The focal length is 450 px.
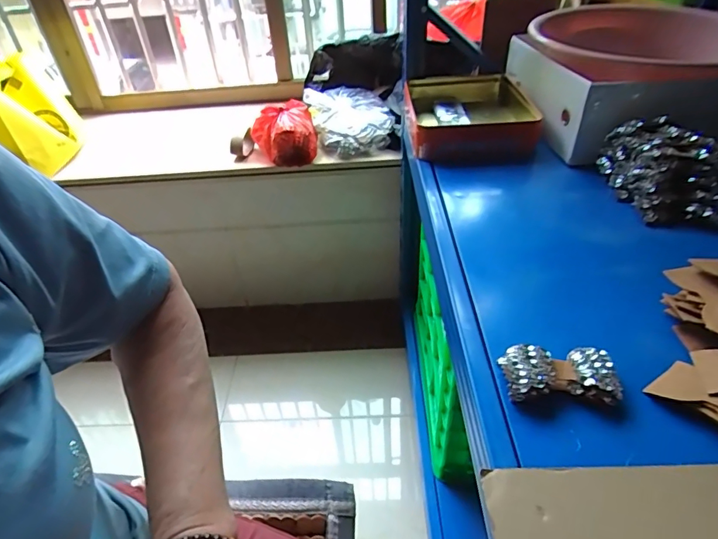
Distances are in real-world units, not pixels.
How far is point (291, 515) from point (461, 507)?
451 mm

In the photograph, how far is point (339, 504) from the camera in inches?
18.89

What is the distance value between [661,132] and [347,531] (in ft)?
2.111

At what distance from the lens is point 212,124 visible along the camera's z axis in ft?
4.897

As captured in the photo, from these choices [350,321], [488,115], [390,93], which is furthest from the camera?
[350,321]

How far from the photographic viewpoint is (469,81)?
0.941 metres

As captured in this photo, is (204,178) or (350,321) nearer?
(204,178)

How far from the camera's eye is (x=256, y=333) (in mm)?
1353

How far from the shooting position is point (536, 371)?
0.379m

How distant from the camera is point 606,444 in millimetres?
354

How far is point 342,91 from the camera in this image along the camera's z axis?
1.293 metres

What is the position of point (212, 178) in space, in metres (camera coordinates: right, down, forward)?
(-0.386, -0.239, 1.178)

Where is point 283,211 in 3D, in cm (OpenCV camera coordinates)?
(-20.9, -16.0, 123.7)

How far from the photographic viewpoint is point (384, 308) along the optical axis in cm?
138.8

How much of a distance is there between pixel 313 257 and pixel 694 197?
97.0 centimetres

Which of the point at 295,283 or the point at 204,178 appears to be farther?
the point at 295,283

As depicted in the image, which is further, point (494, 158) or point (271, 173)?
point (271, 173)

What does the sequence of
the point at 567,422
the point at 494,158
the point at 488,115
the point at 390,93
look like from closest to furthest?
the point at 567,422 → the point at 494,158 → the point at 488,115 → the point at 390,93

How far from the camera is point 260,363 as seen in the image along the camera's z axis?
132.4cm

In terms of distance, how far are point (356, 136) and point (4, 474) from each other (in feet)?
3.479

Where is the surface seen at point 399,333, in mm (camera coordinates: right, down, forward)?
(116, 185, 1325)

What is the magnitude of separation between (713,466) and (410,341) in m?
0.928

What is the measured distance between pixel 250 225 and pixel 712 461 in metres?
1.108
